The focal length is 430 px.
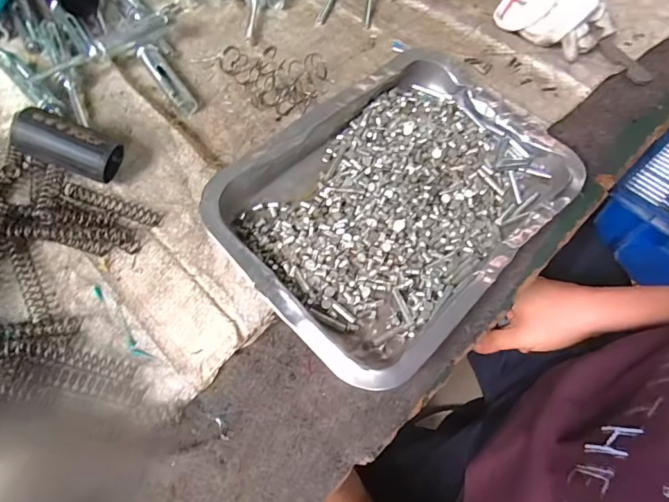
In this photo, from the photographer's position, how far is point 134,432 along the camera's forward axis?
9.94 inches

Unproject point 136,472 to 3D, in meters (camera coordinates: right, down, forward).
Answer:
(-0.114, 0.128, 0.246)

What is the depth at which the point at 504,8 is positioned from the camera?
43.0cm

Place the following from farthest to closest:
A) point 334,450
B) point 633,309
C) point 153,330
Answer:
point 633,309, point 153,330, point 334,450

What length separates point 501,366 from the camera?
1.582 ft

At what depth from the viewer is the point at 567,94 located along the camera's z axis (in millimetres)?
400

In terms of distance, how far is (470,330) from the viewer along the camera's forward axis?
297mm

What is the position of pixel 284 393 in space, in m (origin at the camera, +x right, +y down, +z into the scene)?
(-0.032, 0.090, 0.271)

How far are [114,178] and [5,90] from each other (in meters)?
0.145

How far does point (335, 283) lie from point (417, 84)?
0.203m

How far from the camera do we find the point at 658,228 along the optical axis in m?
0.574

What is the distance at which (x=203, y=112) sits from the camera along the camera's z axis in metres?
0.367

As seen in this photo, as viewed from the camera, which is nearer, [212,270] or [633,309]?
[212,270]

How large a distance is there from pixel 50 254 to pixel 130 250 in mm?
56

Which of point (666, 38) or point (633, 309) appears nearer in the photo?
point (633, 309)

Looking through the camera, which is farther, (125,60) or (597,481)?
(125,60)

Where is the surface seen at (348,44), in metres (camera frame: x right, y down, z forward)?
(0.013, -0.201, 0.415)

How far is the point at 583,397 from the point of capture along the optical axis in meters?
0.295

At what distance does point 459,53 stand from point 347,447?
0.370 metres

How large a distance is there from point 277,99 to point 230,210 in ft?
0.378

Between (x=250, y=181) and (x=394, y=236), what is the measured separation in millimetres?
111

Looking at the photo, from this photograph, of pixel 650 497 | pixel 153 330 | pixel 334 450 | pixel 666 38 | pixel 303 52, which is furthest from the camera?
pixel 666 38

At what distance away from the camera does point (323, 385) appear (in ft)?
0.901
